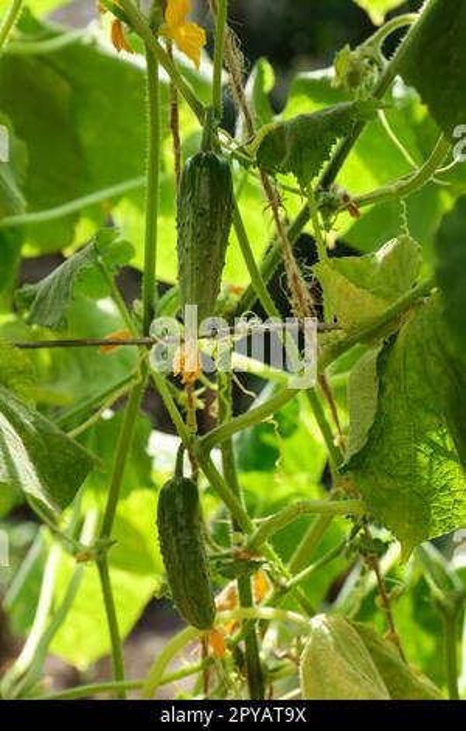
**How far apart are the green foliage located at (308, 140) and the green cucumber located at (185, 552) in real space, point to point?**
0.253 meters

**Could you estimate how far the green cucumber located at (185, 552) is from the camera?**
1.132 meters

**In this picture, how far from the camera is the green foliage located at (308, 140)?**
1.064 meters

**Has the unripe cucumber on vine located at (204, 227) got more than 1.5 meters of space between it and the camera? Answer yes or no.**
no

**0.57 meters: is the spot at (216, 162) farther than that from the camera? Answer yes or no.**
yes

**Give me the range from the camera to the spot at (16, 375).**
1.231 meters

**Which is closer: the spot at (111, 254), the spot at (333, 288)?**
the spot at (333, 288)

